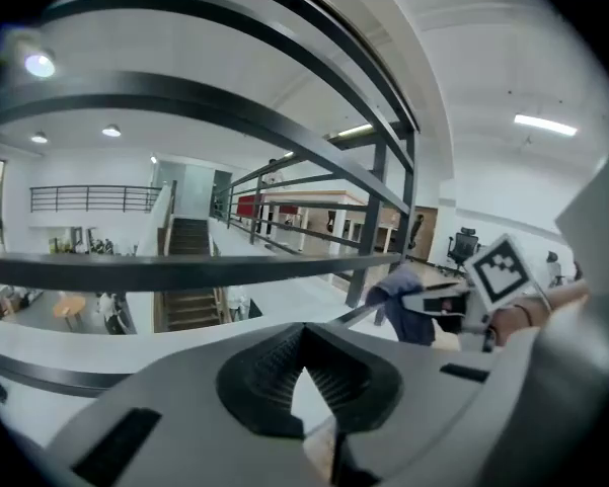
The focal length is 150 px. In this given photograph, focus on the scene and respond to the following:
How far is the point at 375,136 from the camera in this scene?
2.050ft

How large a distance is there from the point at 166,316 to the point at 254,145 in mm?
6386

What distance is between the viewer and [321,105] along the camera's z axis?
10.042 ft

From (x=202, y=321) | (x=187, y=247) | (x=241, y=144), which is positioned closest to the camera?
(x=202, y=321)

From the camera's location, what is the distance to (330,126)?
382.1 cm

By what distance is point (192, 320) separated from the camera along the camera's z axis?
2783 millimetres

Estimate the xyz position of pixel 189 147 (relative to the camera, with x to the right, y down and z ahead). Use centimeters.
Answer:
(-400.1, -340.8, 411.6)

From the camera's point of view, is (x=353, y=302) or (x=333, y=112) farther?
(x=333, y=112)

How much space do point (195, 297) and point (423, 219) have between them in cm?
596.8

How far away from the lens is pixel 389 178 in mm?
4029

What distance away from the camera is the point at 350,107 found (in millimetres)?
2902

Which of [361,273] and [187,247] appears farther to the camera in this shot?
[187,247]

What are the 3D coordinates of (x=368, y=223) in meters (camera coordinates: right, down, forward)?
(0.301, -0.096, 0.690)

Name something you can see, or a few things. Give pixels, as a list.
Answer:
- cloth (398, 308)

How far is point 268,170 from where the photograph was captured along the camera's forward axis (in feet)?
5.007

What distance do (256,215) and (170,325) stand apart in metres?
3.230

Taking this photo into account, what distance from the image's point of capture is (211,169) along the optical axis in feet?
20.576

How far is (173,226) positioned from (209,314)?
3221 millimetres
